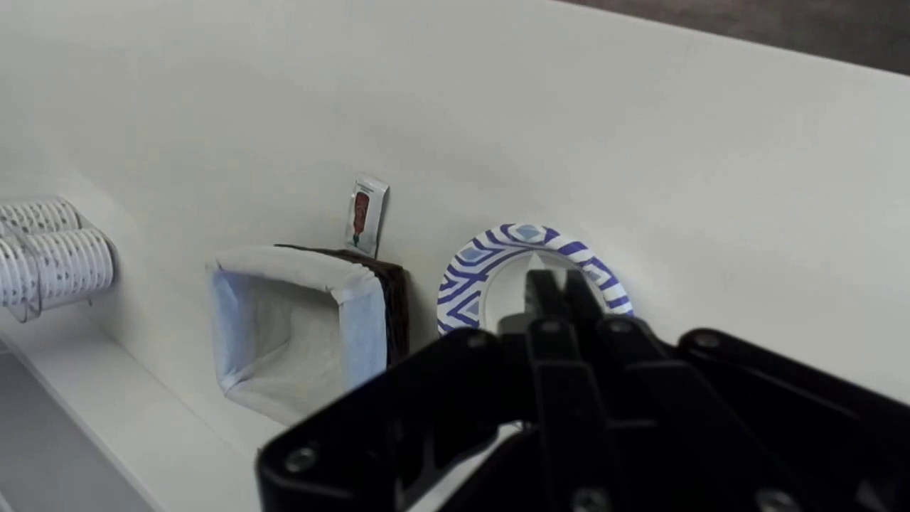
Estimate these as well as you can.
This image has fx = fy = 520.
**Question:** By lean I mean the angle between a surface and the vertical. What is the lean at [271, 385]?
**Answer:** About 0 degrees

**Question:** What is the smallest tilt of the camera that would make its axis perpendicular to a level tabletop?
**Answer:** About 36 degrees

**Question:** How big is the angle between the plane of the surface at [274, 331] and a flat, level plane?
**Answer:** About 73 degrees

